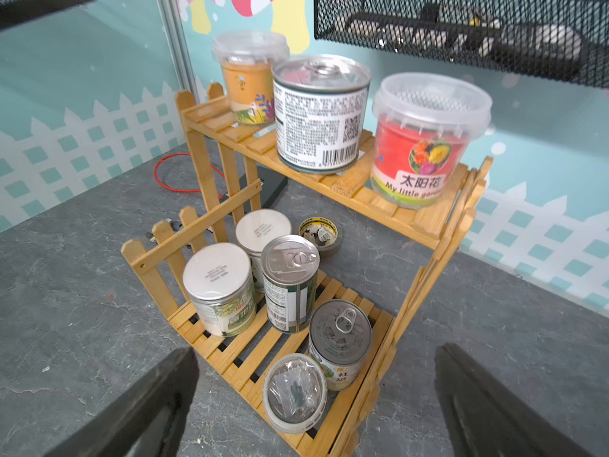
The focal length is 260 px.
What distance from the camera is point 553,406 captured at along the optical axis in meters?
0.35

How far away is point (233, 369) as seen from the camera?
0.36 metres

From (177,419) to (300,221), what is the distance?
0.50 m

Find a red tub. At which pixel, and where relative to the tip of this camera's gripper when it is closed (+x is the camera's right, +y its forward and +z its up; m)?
(425, 138), offset (0.066, 0.048, 0.097)

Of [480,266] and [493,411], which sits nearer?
[493,411]

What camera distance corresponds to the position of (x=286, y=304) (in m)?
0.34

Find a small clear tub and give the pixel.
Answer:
(294, 387)

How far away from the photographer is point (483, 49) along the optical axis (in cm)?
27.3

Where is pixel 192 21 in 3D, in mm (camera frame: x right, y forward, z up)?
(-288, 658, 499)

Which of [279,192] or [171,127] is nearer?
[279,192]

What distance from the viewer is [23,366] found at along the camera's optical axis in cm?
36.9

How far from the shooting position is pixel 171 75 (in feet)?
2.44

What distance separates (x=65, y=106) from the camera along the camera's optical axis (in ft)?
1.90

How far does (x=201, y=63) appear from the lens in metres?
0.72

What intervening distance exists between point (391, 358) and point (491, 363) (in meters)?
0.26

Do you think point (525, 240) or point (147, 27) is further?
point (147, 27)

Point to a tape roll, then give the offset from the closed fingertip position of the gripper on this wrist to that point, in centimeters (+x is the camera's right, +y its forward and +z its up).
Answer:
(320, 235), offset (3.0, 44.1, 3.5)

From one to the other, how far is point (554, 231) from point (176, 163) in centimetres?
87.8

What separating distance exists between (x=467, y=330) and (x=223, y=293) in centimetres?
39.3

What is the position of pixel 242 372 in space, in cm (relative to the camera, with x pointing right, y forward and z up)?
(-8.2, 35.1, -18.0)
